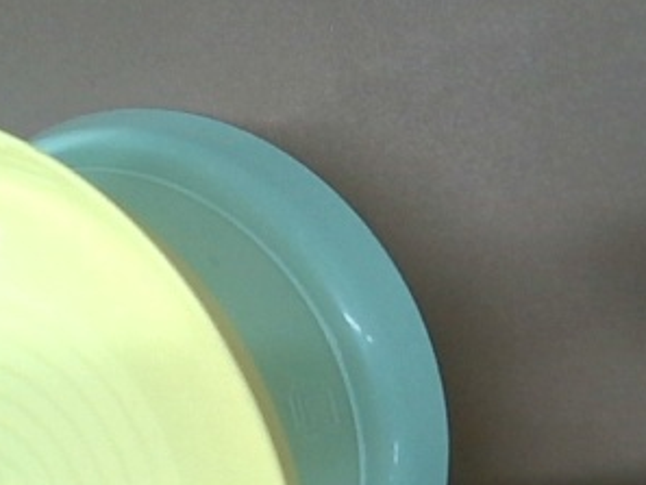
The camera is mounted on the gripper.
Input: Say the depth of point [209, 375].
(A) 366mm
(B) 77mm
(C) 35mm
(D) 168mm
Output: (D)
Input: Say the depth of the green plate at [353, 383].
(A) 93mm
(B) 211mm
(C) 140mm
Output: (B)
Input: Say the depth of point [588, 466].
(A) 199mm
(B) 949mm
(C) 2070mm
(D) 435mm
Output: (A)
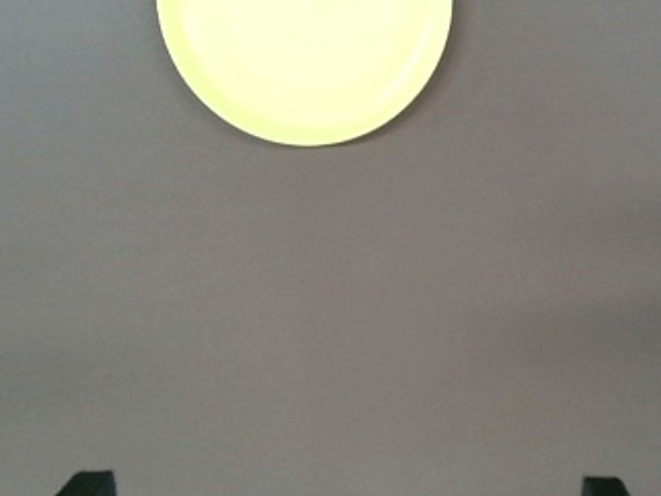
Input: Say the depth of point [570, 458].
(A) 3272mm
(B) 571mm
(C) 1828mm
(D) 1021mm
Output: (B)
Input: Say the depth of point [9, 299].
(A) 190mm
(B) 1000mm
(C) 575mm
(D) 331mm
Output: (C)
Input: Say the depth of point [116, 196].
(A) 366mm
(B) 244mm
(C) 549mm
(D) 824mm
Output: (C)
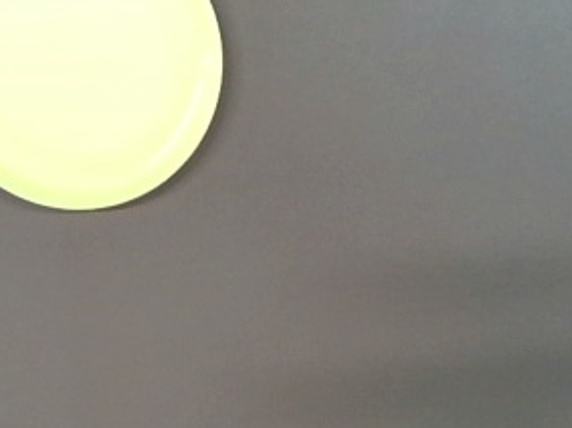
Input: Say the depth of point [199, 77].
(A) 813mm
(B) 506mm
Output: (B)
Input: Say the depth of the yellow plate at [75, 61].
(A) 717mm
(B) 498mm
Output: (B)
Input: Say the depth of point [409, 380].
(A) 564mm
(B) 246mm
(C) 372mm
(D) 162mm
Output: (A)
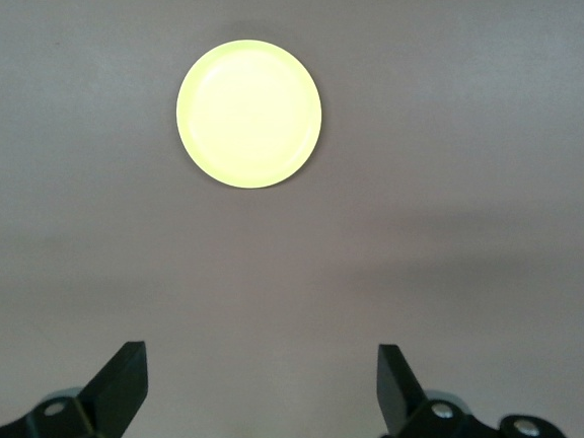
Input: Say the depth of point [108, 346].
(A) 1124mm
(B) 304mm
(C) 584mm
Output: (C)
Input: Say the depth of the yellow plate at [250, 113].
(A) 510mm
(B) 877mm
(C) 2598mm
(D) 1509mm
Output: (A)
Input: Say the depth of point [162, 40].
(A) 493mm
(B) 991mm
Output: (A)
